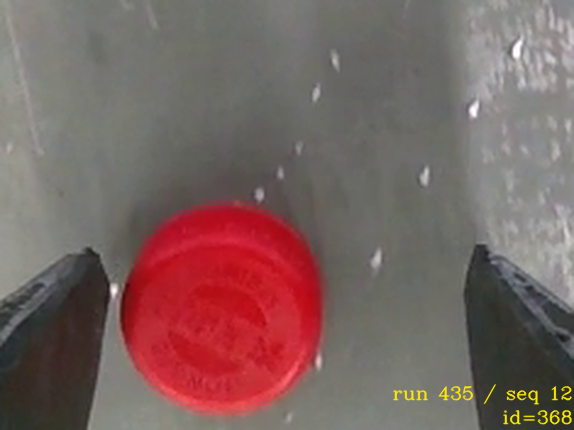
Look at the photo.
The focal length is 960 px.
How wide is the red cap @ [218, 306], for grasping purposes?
Looks like 31 mm.

